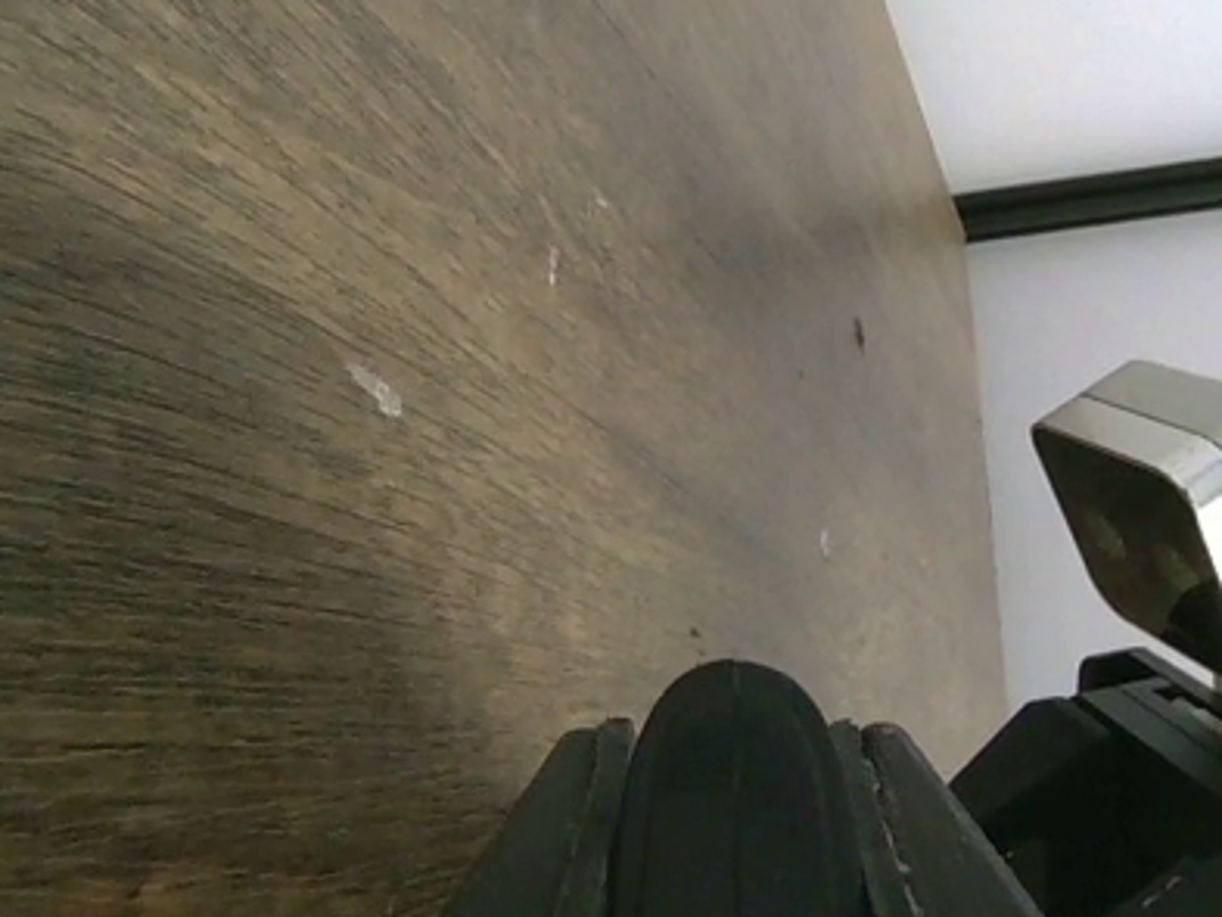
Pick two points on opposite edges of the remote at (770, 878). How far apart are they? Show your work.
True size ≈ 1.5 cm
Endpoints: (607, 878), (862, 878)
Size in the image = 862 - 607 = 255 px
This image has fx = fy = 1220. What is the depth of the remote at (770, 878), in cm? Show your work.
Distance = focal length × true size / size in the image = 1220 × 1.5 / 255 = 7.2 cm
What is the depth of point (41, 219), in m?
0.083
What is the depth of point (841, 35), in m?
0.438
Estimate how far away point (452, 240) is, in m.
0.141
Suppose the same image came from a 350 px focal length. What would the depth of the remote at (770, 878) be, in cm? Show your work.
Distance = focal length × true size / size in the image = 350 × 1.5 / 255 = 2.1 cm
